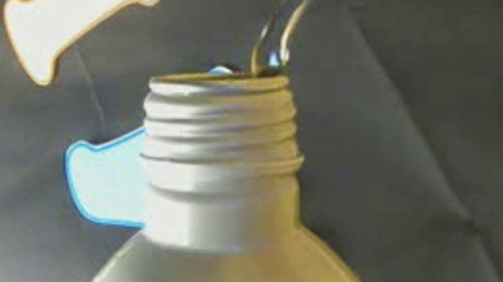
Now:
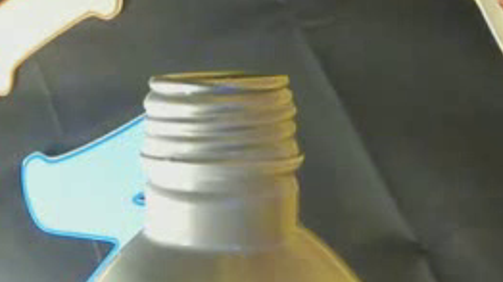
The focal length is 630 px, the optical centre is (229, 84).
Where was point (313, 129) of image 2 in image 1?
[350, 113]
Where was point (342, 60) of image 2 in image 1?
[391, 39]
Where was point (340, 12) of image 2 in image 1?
out of view
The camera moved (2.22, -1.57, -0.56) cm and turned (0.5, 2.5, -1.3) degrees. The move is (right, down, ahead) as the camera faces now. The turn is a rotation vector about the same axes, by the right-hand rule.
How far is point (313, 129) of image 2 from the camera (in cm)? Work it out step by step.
Match in image 1: (350, 113)
Lens distortion: too large to triangulate
Depth: about 64.1 cm
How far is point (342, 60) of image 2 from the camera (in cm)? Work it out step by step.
Match in image 1: (391, 39)
Lens distortion: too large to triangulate
Depth: about 64.5 cm
